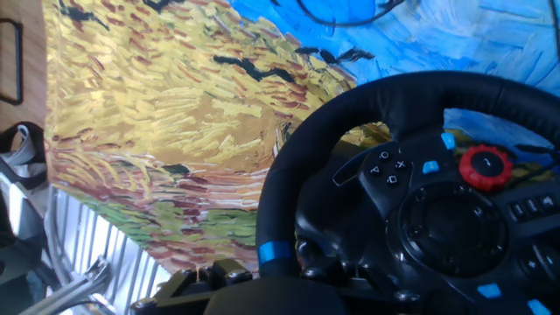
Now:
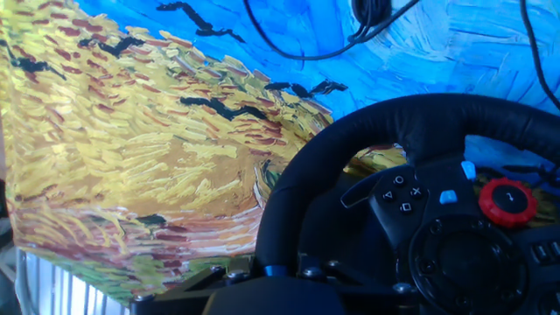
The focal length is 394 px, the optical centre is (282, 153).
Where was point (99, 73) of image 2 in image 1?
[140, 27]
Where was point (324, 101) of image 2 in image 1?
[350, 68]
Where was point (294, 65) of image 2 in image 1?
[324, 31]
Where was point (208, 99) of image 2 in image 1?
[240, 59]
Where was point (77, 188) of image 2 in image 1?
[110, 134]
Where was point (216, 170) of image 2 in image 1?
[240, 127]
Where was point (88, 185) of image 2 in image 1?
[121, 132]
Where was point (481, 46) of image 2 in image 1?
[508, 26]
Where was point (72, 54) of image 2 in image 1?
[117, 7]
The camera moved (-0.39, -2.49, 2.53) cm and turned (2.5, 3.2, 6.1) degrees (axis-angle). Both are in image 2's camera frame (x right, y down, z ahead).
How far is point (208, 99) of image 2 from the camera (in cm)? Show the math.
In image 1: (240, 59)
Lens distortion: small
Corrected for the turn = (240, 59) rotated by (-2.5, -3.2, -6.1) degrees = (209, 82)
Parallax in y = 82 - 99 = -17 px
Pixels from centre = 82 - 153 = -71 px
Depth = (focal length * move down - pixels from centre * move ahead) / parallax = (394 * (-2.49) - (-71) * 2.53) / (-17) = (-981.06 - (-179.63)) / (-17) = -801.43 / (-17) = 47.1 cm
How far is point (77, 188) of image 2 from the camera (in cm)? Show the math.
In image 1: (110, 134)
Lens distortion: small
Corrected for the turn = (110, 134) rotated by (-2.5, -3.2, -6.1) degrees = (83, 171)
Parallax in y = 171 - 188 = -17 px
Pixels from centre = 171 - 153 = 18 px
Depth = (focal length * move down - pixels from centre * move ahead) / parallax = (394 * (-2.49) - 18 * 2.53) / (-17) = (-981.06 - 45.54) / (-17) = -1026.6 / (-17) = 60.4 cm
